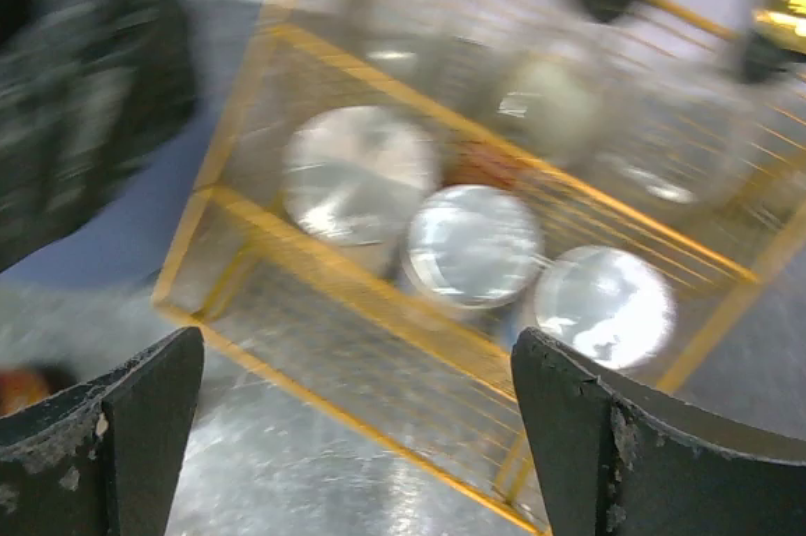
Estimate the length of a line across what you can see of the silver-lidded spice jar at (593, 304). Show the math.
Actual size ≈ 6.9 cm
Edges: (534, 293), (675, 321)
Size in pixels = sqrt((675 - 534)^2 + (321 - 293)^2) = 144 px
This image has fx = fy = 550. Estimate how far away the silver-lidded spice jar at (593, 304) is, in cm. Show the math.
Distance = focal length * actual size / size in pixels = 550 * 6.9 / 144 = 26.4 cm
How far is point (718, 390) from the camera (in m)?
0.42
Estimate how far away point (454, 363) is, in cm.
42.7
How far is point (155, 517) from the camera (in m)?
0.12
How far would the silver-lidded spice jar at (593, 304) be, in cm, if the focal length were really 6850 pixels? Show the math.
Distance = focal length * actual size / size in pixels = 6850 * 6.9 / 144 = 328.2 cm
